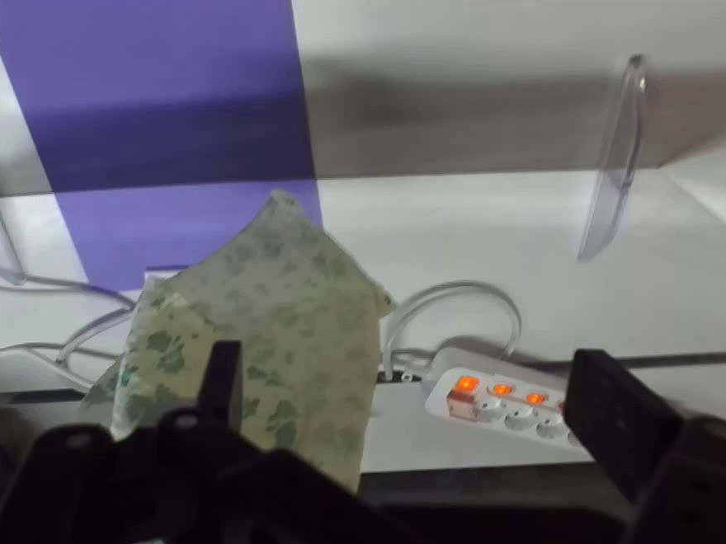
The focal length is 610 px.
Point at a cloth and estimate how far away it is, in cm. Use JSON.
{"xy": [292, 320], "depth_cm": 38.1}
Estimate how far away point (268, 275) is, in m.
0.42
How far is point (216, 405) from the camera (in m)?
0.13
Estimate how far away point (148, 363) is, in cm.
31.1
